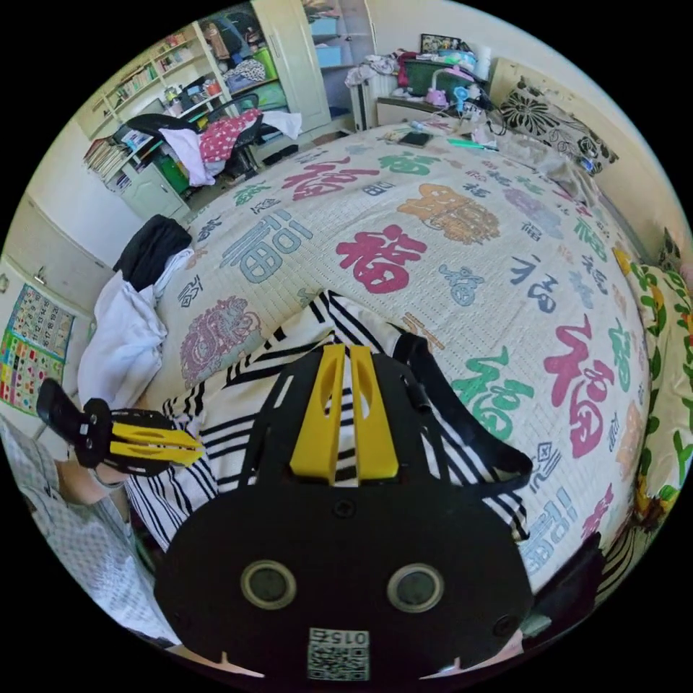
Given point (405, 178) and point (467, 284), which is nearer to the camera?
point (467, 284)

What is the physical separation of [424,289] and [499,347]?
0.12 m

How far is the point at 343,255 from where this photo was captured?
27.7 cm

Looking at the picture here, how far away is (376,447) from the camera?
65 mm

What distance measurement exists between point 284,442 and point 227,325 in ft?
0.87

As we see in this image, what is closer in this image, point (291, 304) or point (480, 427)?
point (480, 427)

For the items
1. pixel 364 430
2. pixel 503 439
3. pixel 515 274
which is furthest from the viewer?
pixel 515 274

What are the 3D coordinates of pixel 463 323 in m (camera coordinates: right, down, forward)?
(0.143, -0.036, 0.224)

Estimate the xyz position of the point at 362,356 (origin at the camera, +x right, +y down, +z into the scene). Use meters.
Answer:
(0.008, 0.002, 0.108)

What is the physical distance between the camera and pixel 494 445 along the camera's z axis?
17.4 cm

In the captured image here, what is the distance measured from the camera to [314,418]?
75 mm

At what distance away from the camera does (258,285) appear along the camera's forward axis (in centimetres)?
28.1

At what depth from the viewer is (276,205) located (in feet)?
1.13

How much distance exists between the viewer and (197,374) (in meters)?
0.25

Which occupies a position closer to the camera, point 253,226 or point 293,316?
point 293,316

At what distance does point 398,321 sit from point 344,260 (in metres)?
0.12

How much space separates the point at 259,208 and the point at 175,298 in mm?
255

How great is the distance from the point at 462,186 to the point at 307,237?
0.36 metres

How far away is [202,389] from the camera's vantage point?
0.24m

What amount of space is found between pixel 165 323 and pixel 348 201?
1.359 ft

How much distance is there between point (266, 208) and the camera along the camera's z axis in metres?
0.35

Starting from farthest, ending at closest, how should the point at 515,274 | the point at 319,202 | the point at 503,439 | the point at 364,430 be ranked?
the point at 319,202 > the point at 515,274 > the point at 503,439 > the point at 364,430

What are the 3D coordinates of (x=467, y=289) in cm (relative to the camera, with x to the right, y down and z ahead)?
(16.1, -8.6, 23.6)
